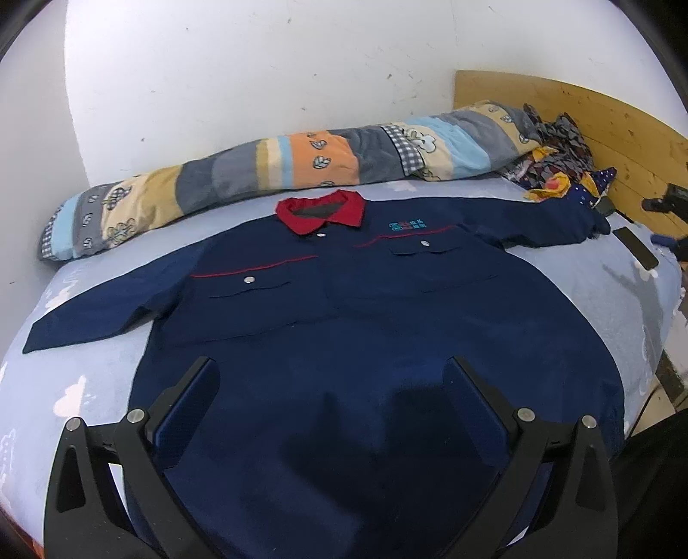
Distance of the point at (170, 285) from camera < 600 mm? yes
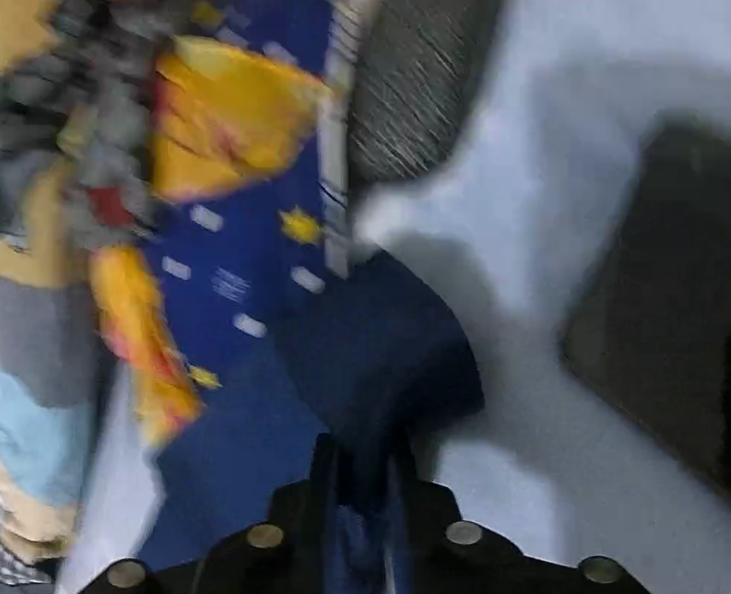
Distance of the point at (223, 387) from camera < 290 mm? yes
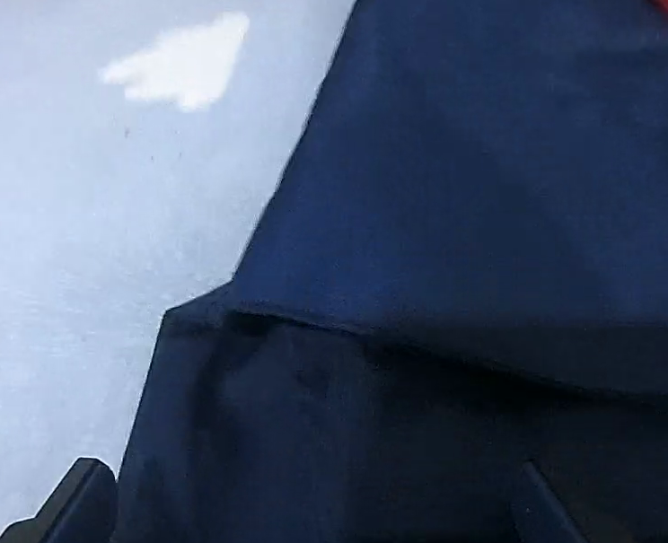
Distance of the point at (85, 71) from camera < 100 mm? no
